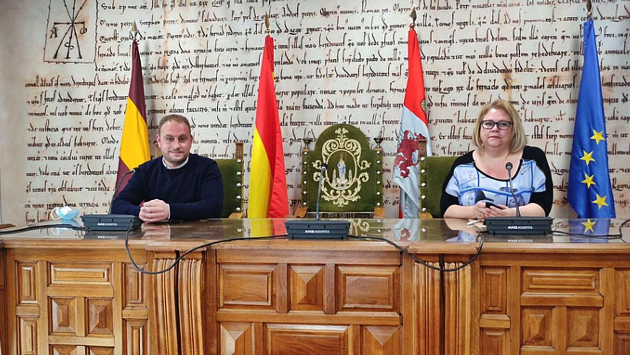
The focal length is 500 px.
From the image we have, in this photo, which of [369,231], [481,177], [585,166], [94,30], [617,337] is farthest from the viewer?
[94,30]

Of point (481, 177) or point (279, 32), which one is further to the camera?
point (279, 32)

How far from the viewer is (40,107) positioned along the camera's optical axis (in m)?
4.30

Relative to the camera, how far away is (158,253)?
65.9 inches

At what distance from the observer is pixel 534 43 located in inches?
150

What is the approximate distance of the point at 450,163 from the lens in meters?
3.33

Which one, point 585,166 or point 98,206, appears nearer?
point 585,166

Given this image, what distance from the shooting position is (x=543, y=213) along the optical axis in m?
2.33

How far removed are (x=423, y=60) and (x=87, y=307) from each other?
3047 millimetres

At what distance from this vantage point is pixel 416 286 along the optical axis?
156cm

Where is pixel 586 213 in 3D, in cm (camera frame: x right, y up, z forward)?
(191, -25, 354)

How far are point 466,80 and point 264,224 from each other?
7.80ft

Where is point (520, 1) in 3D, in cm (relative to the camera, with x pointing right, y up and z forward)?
(156, 134, 382)

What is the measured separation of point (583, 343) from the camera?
1525 millimetres

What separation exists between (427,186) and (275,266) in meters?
1.92

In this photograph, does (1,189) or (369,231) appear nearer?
(369,231)

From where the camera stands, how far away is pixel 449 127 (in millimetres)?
3938

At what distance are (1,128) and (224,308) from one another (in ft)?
12.0

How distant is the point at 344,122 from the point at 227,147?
1.00 metres

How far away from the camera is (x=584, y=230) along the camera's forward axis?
1.87m

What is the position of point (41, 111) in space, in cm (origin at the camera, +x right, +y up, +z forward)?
(-235, 56, 431)

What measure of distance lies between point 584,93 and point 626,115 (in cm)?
46

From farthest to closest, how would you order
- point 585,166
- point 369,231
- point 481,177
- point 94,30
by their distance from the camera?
point 94,30, point 585,166, point 481,177, point 369,231
